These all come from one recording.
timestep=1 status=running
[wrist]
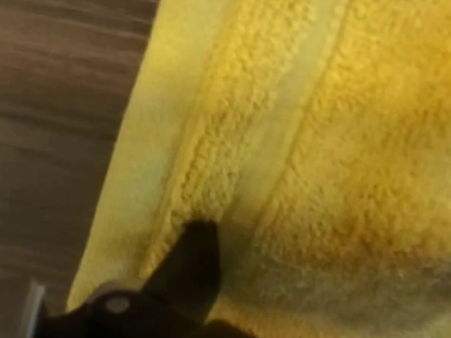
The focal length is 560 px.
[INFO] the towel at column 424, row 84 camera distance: 0.13 m
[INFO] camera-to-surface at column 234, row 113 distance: 0.14 m
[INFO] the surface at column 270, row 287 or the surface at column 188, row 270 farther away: The surface at column 270, row 287
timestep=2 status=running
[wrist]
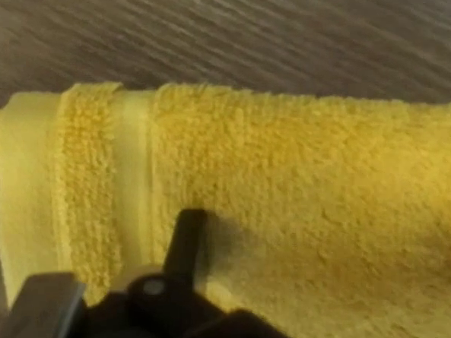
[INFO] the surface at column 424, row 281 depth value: 0.15 m
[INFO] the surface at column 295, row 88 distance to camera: 0.16 m
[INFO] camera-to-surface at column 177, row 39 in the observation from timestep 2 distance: 0.16 m
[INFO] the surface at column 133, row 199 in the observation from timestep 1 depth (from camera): 0.15 m
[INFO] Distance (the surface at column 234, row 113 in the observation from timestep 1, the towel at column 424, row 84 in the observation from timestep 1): 0.05 m
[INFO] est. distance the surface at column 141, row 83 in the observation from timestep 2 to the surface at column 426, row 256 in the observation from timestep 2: 0.09 m
